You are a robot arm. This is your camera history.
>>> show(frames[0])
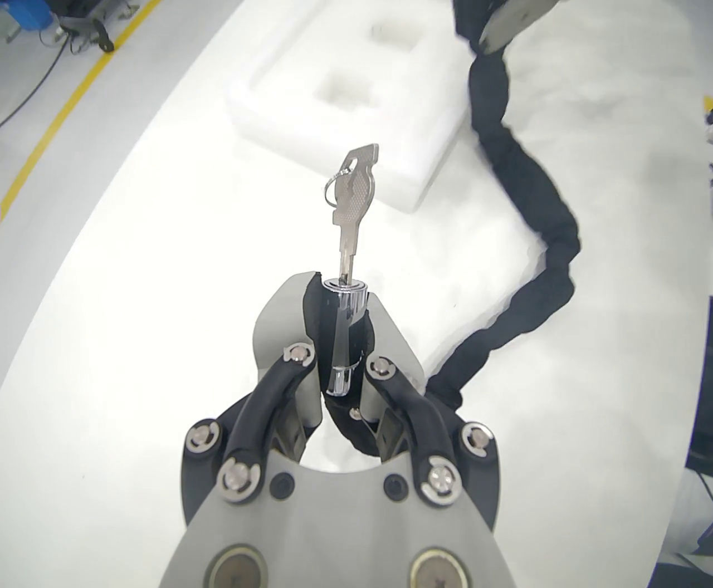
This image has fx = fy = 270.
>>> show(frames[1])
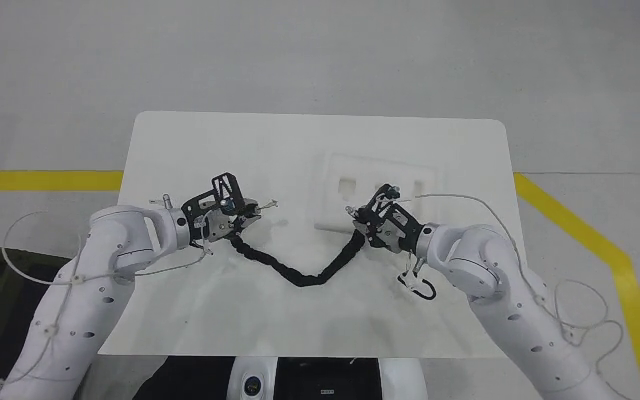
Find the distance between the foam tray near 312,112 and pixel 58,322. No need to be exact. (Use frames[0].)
Looks like 12 in.
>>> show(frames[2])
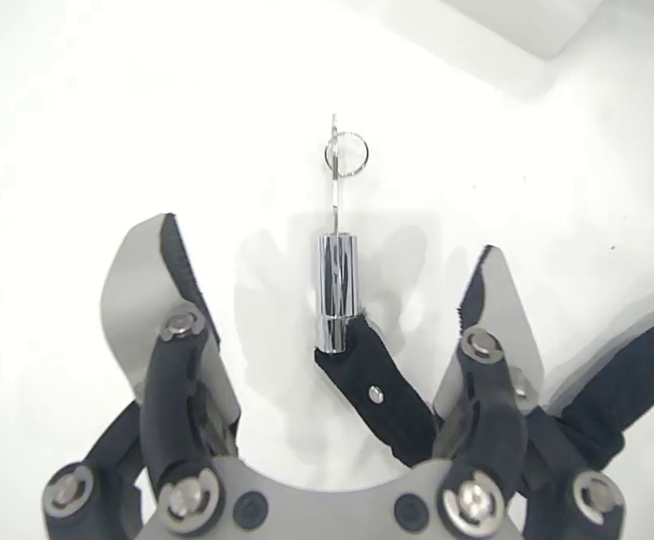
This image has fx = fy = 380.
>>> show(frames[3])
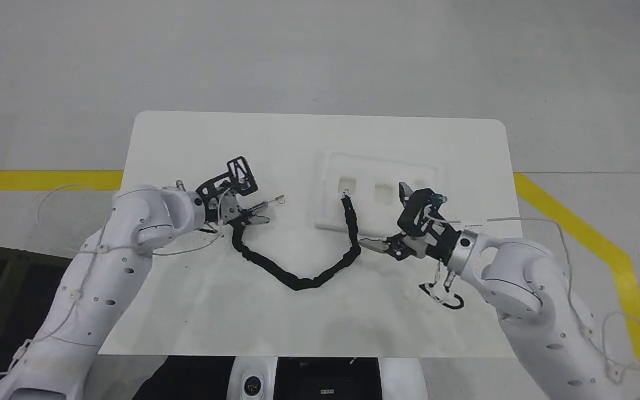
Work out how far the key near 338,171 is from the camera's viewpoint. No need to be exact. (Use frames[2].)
7 in or so.
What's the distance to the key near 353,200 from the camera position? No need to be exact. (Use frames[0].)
I'd estimate 4 in.
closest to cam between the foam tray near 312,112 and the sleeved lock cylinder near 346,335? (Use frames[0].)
Looks like the sleeved lock cylinder.
